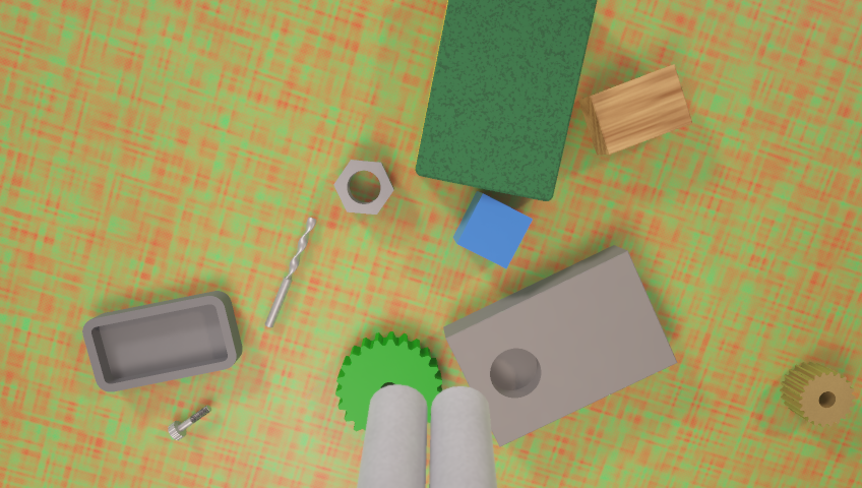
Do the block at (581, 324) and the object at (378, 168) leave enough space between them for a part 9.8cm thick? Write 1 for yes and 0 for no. 0
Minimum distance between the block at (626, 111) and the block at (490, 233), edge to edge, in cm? 4.9cm
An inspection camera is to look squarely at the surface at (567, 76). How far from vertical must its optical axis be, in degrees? 0°
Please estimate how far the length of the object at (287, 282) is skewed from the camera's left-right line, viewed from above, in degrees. 67°
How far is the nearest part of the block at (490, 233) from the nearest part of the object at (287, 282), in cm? 7.1cm
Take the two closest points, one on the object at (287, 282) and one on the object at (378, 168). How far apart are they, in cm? 1.7cm
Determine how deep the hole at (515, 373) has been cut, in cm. 1.1cm
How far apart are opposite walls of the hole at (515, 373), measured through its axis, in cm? 2.6cm
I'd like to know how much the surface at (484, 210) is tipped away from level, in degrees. 0°
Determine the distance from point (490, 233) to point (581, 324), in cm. 6.6cm
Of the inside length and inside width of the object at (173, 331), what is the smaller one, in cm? 3.0cm
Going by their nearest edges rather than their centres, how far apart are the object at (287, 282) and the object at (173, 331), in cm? 1.5cm
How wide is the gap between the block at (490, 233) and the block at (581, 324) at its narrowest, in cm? 1.9cm
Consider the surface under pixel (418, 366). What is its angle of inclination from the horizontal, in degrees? 0°
